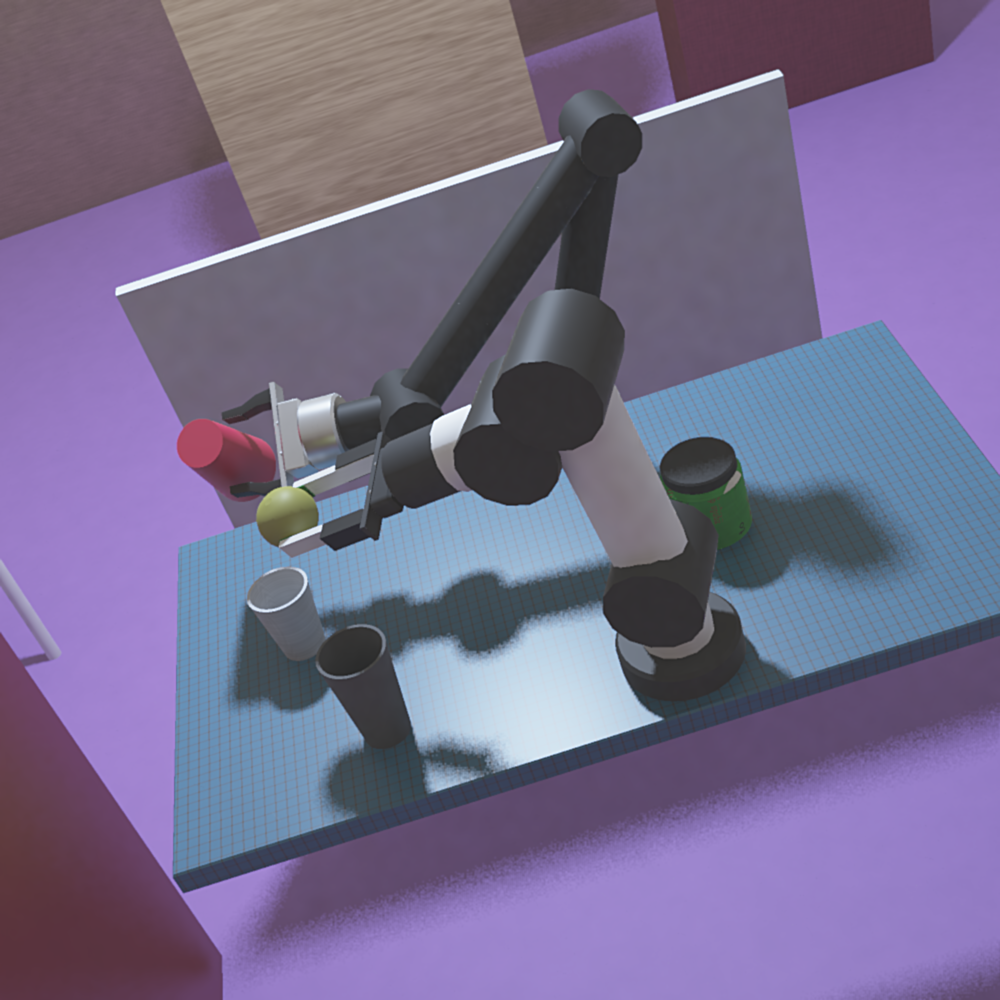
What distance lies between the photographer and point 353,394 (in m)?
2.041

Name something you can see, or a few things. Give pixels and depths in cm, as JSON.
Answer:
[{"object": "cup", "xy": [288, 611], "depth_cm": 148.6}]

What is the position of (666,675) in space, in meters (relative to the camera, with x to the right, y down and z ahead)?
(0.155, 0.163, 1.338)

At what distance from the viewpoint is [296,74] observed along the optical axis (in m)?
3.059

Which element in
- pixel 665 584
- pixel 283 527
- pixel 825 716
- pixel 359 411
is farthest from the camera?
pixel 825 716

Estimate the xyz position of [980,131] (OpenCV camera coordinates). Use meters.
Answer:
(1.179, -0.904, 3.537)

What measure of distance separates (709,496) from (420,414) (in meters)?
0.305

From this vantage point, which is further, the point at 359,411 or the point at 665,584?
the point at 359,411

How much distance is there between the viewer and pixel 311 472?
5.032 feet

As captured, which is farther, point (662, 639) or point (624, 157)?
point (624, 157)

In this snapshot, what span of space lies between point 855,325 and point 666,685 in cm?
190.7

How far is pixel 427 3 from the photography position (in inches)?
118.73

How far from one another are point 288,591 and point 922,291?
1998 millimetres

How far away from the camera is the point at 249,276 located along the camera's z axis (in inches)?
75.04

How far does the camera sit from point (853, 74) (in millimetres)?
3855

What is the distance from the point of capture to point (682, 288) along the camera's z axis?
202.8 cm

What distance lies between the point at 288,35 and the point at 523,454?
6.790 ft

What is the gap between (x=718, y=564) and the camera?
1.483m
